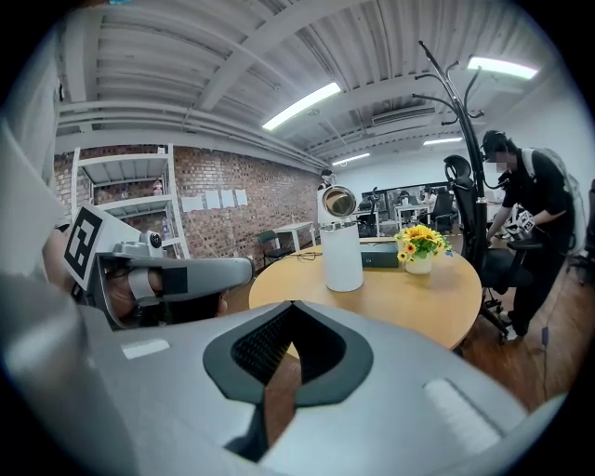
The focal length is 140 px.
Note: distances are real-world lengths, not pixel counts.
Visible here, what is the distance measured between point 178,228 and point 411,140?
20.021ft

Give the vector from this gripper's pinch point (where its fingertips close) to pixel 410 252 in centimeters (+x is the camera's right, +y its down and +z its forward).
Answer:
(37.6, 0.8, 27.0)

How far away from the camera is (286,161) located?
357.7 centimetres

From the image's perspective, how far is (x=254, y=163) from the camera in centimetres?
272.6

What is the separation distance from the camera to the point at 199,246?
5.959 ft

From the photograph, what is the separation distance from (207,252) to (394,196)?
19.308ft

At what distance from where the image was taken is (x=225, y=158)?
2.19 meters

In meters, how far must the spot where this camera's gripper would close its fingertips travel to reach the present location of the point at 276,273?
0.65

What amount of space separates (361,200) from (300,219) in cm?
265.9

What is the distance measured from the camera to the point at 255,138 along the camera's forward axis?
232.1 centimetres

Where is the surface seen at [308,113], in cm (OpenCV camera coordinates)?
(18.9, -176.2, 170.6)

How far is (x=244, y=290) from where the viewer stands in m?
2.17

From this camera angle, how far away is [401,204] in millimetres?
3549

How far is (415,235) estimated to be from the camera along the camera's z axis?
43.0cm

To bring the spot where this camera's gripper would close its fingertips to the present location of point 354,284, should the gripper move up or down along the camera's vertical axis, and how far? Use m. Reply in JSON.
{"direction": "down", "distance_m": 0.125}

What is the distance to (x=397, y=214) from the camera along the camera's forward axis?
12.650ft

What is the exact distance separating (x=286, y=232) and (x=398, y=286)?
3027 millimetres

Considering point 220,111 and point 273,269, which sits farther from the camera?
point 220,111

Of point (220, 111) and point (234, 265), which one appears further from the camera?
point (220, 111)

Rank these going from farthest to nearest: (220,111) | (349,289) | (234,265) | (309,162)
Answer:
1. (309,162)
2. (220,111)
3. (349,289)
4. (234,265)

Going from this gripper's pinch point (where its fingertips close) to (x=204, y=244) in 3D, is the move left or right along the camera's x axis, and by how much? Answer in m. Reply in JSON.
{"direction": "left", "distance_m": 1.341}

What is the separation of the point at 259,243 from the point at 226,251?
0.63 meters

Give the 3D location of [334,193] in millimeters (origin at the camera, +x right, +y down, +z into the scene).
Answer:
(141, -144, 493)

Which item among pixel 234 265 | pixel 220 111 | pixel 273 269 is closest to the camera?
pixel 234 265

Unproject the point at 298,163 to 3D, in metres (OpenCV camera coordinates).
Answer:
(0.106, -2.142, 4.035)

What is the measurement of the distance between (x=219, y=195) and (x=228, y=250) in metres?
0.92

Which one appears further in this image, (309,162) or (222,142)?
(309,162)
